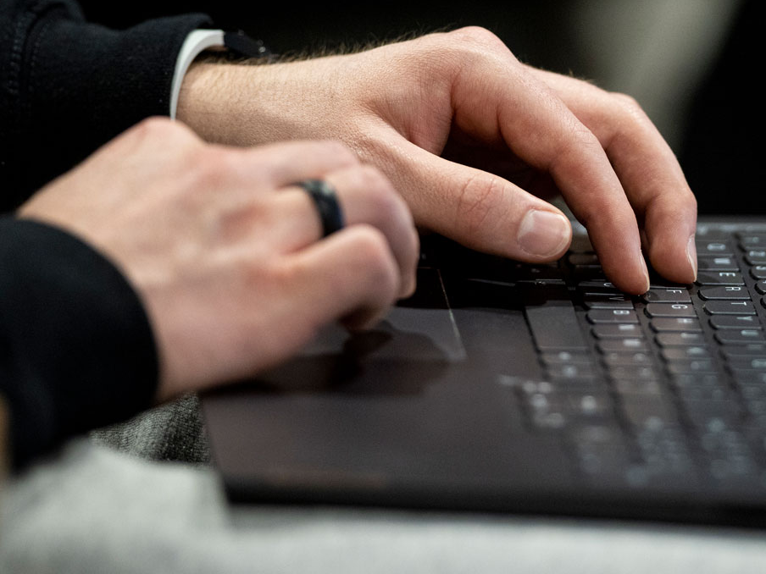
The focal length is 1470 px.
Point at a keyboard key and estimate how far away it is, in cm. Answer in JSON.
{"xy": [724, 293], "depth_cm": 49.6}
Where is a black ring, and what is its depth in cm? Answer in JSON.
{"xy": [324, 204], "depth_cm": 43.0}
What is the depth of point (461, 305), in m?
0.48
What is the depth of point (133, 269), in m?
0.41
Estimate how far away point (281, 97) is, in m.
0.56
